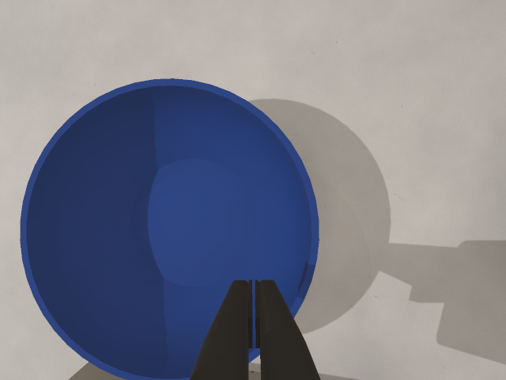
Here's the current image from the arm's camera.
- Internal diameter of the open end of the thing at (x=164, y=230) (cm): 15
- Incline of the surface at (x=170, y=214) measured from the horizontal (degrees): 0
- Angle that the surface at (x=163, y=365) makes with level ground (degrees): 82
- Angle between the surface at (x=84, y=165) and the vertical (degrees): 26
